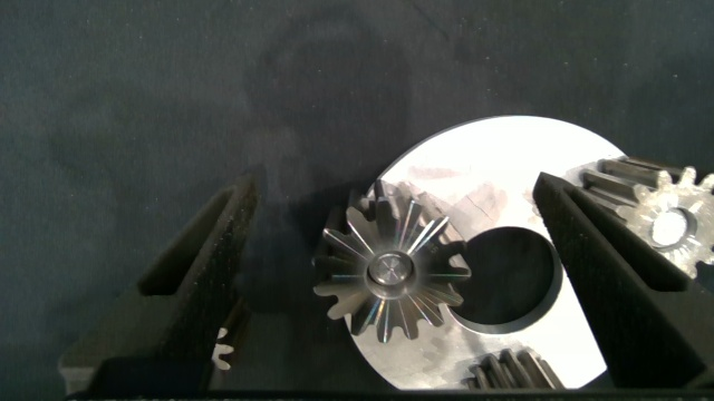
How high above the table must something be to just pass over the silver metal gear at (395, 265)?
Its top is 42 millimetres up.
